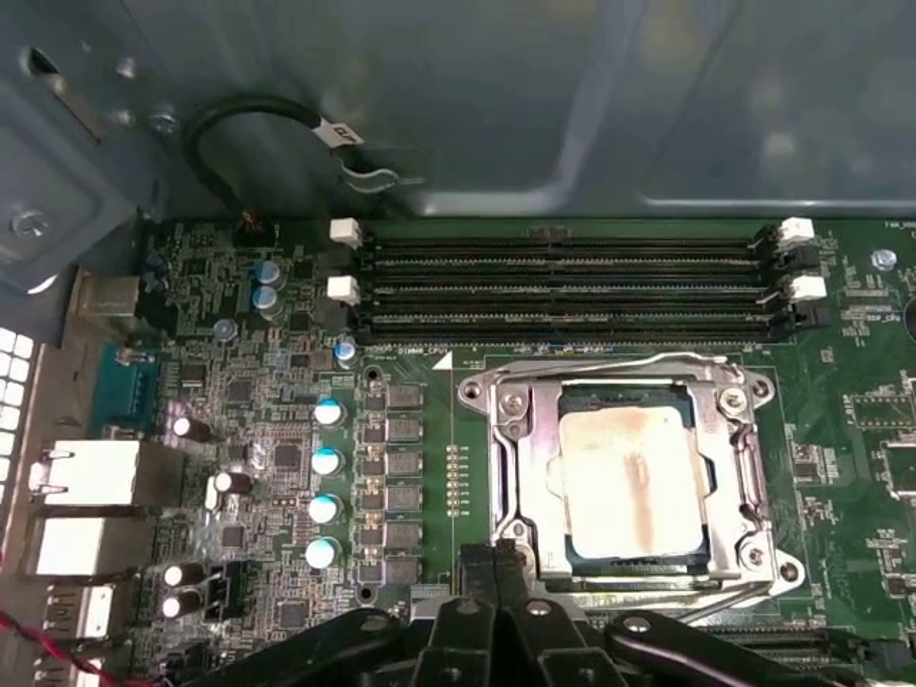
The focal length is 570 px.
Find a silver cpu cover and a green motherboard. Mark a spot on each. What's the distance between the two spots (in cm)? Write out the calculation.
Silver cpu cover: at (616, 494), depth ≈ 16.6 cm
Green motherboard: at (837, 425), depth ≈ 18.2 cm
Difference in the image plane ≈ 7.9 cm
Depth difference = 18.2 - 16.6 = 1.6 cm
Distance = √(difference in the image plane² + depth difference²) = √(7.9² + 1.6²) = 8.1 cm
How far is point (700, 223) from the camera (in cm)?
19.9
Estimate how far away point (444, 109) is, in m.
0.153
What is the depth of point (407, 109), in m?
0.153
